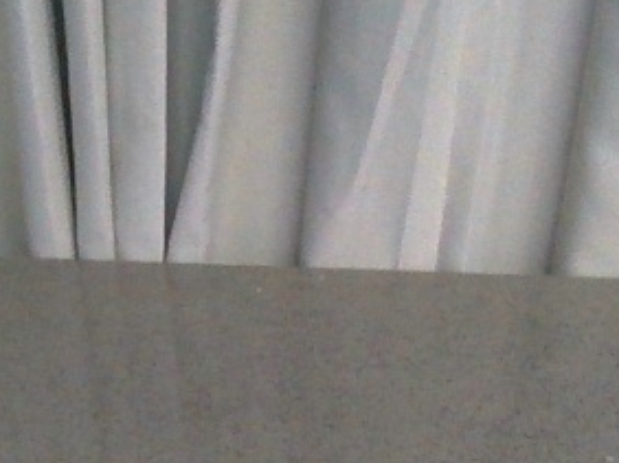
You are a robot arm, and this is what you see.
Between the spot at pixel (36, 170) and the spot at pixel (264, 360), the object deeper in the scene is the spot at pixel (36, 170).
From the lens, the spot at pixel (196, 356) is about 555 mm away.
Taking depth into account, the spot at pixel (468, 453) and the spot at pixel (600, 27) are 291 mm apart.
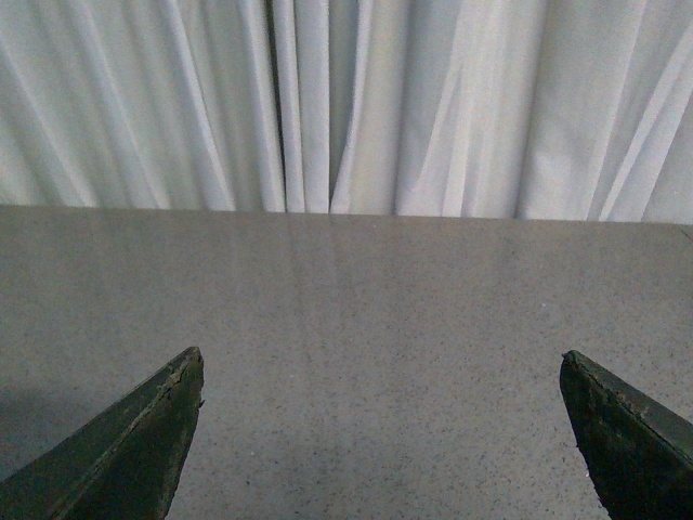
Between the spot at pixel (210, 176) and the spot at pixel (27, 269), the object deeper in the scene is the spot at pixel (210, 176).
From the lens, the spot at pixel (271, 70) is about 586 mm away.
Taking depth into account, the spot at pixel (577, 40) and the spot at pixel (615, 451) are 557 mm apart.
